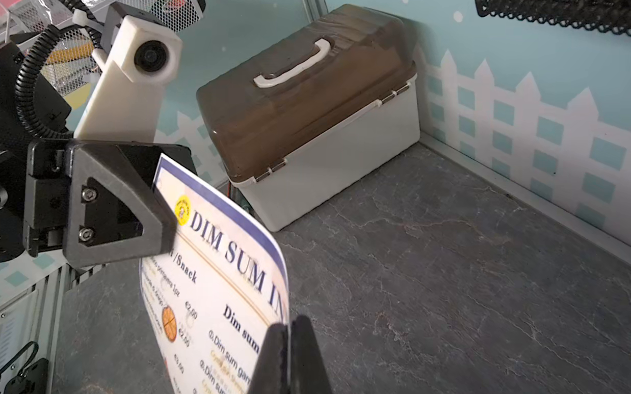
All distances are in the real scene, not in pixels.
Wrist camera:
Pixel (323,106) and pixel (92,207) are 363 mm apart.
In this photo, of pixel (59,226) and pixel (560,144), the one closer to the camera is pixel (59,226).
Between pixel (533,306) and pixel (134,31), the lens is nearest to pixel (134,31).
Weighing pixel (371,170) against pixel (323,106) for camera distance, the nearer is pixel (323,106).
